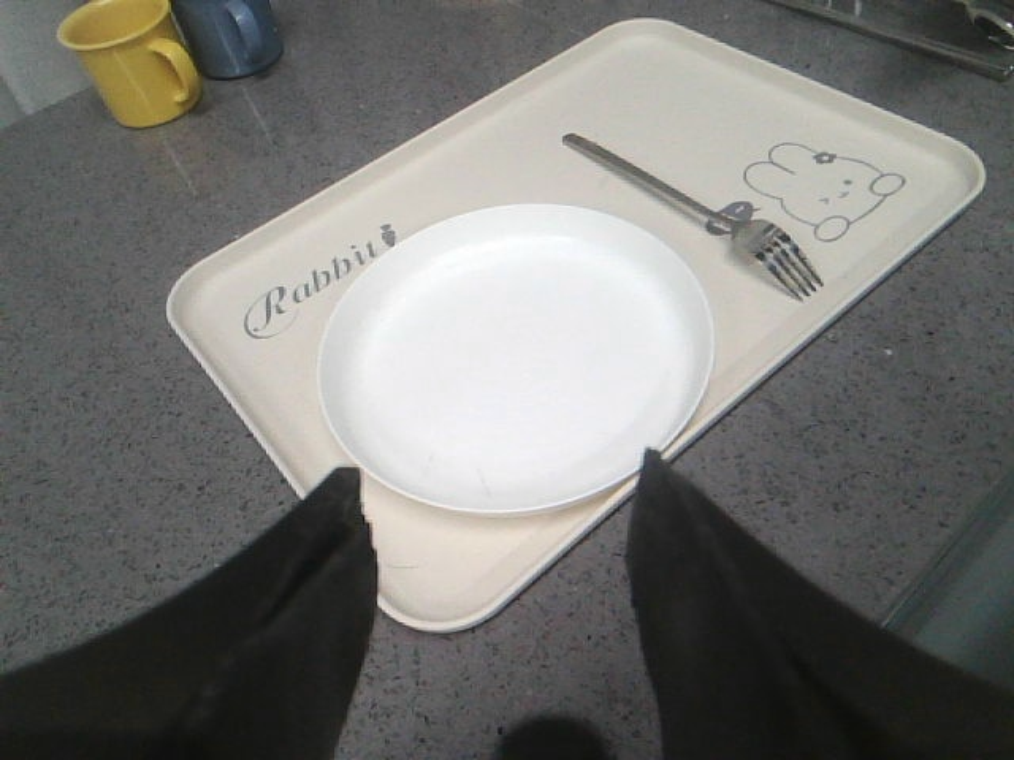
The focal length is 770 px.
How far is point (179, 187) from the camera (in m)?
0.51
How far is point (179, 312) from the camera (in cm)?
41.9
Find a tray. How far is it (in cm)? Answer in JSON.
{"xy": [737, 130], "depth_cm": 46.6}
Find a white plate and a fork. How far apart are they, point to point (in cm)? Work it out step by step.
White plate: at (504, 364), depth ~ 37.2 cm
Fork: at (758, 238), depth ~ 38.4 cm
Gap in the image plane ~ 14.0 cm
Depth gap = 38.4 - 37.2 = 1.2 cm
Straight-line distance = sqrt(gap in the image plane**2 + depth gap**2) = sqrt(14.0**2 + 1.2**2) = 14.1 cm
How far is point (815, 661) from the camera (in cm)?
7.0
